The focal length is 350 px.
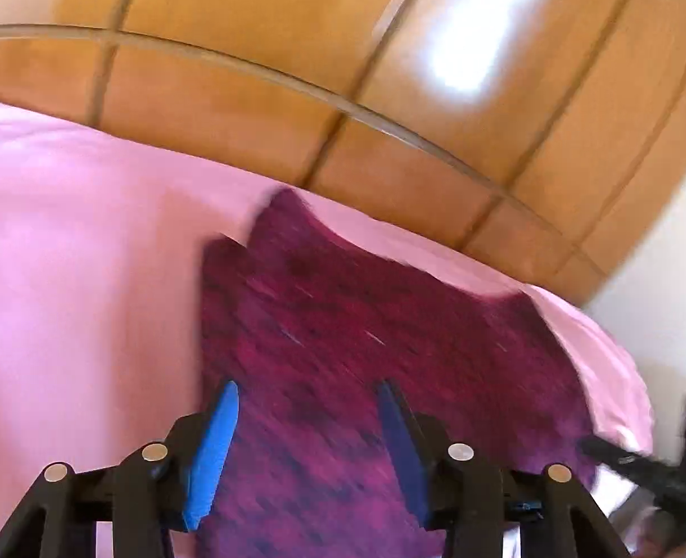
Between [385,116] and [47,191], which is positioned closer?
[47,191]

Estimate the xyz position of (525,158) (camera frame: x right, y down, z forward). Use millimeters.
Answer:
(357, -236, 578)

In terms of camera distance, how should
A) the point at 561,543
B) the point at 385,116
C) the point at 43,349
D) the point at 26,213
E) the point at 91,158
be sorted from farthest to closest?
the point at 385,116 > the point at 91,158 > the point at 26,213 > the point at 43,349 > the point at 561,543

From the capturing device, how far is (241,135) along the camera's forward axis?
0.46 m

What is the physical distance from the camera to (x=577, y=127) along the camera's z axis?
1.785ft

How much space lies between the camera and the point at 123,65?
1.085 feet

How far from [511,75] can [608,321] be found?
105.8cm

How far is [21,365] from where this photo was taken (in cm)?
13.5

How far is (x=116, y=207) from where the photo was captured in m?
0.28

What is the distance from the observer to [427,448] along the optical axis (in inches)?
3.20

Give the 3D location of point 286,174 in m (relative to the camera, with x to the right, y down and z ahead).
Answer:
(-0.084, -0.162, 0.515)

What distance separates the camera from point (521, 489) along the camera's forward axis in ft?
0.22

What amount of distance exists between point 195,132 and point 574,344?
0.80m

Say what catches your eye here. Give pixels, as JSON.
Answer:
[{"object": "likely folded maroon garment", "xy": [366, 375]}]

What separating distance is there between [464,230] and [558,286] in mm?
460

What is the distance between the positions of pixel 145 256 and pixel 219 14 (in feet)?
1.11

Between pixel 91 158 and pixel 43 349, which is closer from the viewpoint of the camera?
pixel 43 349

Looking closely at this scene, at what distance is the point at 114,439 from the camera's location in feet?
0.47
